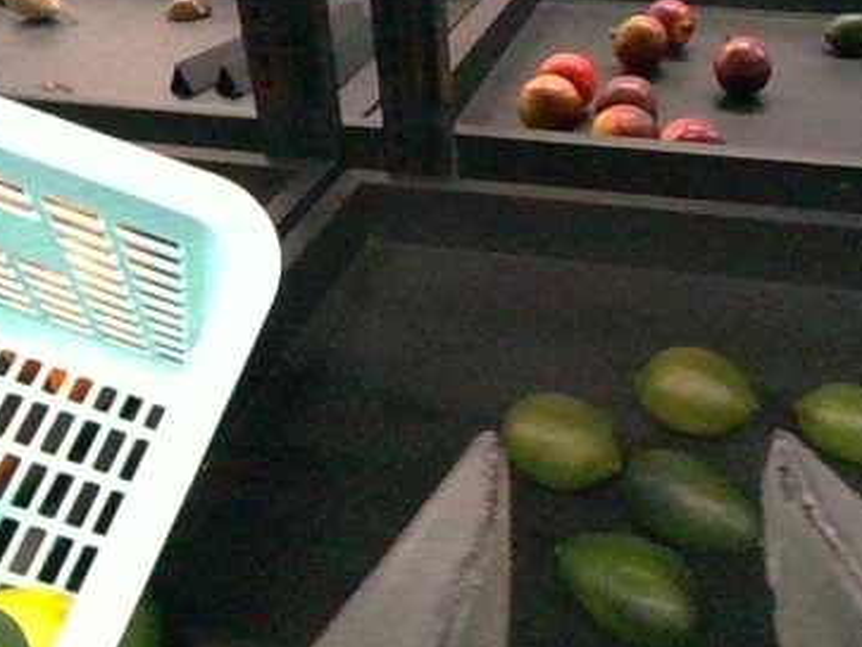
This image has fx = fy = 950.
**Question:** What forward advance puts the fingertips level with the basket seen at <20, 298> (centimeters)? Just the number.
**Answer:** 29.5

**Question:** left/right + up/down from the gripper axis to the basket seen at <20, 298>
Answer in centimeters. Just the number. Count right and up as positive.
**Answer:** (-25.3, -17.5)

